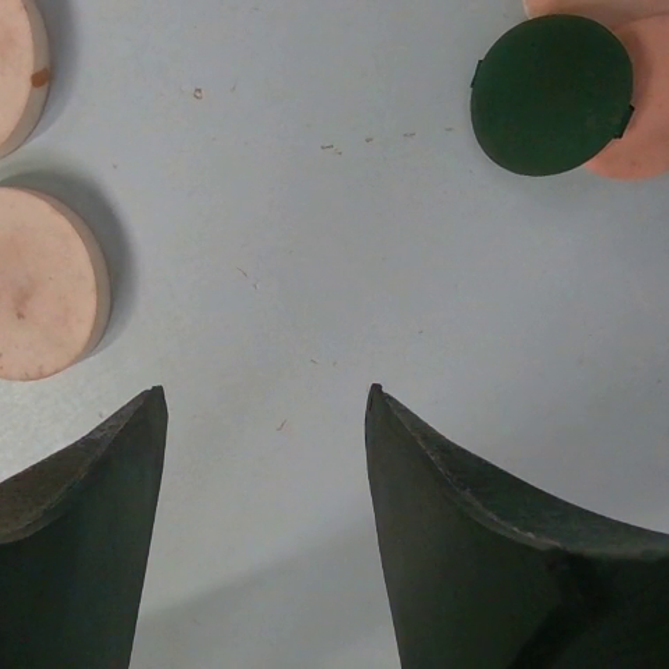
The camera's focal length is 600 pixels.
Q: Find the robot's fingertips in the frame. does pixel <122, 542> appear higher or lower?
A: lower
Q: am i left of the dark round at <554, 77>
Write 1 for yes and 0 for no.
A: 1
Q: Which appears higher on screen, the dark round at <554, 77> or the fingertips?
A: the dark round at <554, 77>
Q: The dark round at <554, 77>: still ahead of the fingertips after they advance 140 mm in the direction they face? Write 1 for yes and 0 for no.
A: 0
